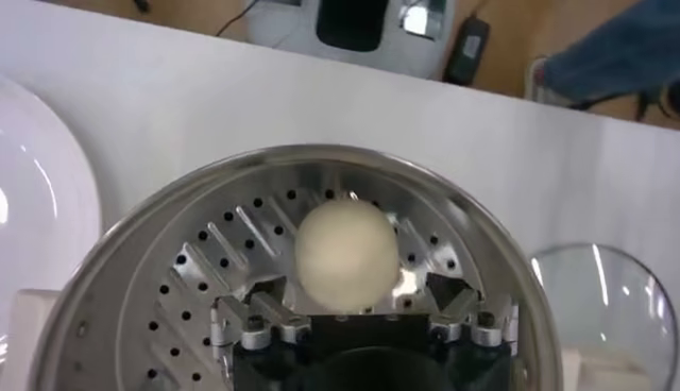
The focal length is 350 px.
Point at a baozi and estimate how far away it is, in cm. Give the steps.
Position in the image: (343, 253)
Opposite edges: (294, 256), (398, 256)
Apparent size = 398 - 294 = 104 px
Physical size ≈ 6.9 cm
Distance from the camera = focal length · physical size / apparent size = 350 · 6.9 / 104 = 23.2 cm
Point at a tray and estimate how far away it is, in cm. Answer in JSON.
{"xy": [202, 287], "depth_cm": 25.7}
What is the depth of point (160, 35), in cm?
37.6
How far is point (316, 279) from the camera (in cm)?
22.3
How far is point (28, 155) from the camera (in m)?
0.357
